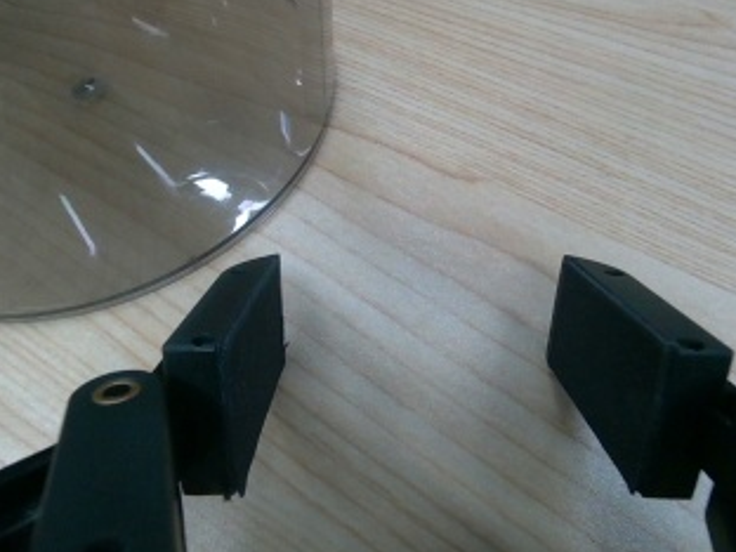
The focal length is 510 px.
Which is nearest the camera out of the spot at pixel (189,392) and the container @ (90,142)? the spot at pixel (189,392)
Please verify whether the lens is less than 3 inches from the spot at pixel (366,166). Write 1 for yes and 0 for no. 0
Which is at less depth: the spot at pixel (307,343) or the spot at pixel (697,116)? the spot at pixel (307,343)
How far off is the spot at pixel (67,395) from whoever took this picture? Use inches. 4.2 inches
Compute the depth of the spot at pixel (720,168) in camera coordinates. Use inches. 5.1 inches
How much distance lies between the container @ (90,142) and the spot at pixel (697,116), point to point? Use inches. 6.5 inches
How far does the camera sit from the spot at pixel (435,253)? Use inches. 4.7 inches
